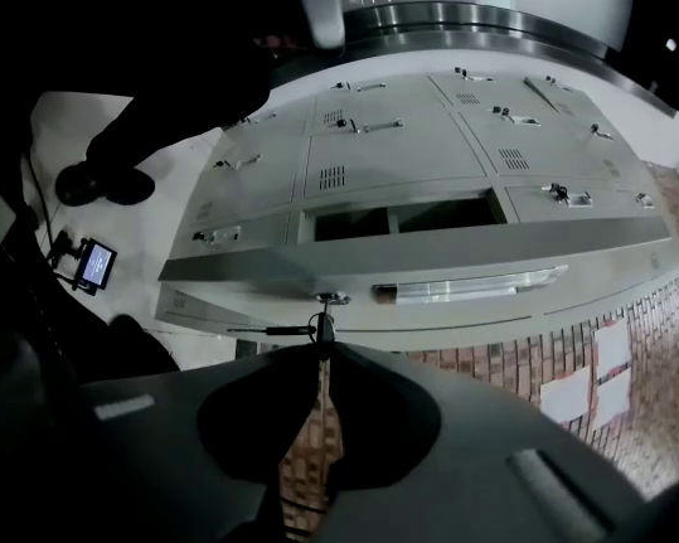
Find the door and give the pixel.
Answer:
(430,255)

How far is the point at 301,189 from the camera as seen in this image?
43.2 cm

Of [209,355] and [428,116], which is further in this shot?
[209,355]

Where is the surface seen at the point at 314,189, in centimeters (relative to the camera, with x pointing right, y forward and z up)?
(-5.9, 42.1, 19.3)

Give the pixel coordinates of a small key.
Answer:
[324, 306]

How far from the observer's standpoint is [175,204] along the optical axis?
0.52 m

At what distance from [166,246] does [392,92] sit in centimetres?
92.6

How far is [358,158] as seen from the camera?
41.9 cm

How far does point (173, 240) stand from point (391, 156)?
725 millimetres

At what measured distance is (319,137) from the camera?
1.572ft

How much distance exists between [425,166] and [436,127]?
0.521 ft

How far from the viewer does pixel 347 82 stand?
546 millimetres

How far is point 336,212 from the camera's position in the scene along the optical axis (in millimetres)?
417

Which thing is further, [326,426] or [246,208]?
[326,426]

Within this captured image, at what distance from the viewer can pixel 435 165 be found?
0.36 metres

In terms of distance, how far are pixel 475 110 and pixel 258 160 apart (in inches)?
26.98

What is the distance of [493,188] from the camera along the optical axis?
316 mm

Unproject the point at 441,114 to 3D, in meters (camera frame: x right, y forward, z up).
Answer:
(0.295, 0.402, 0.437)

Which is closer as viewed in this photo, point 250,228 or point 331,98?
point 250,228
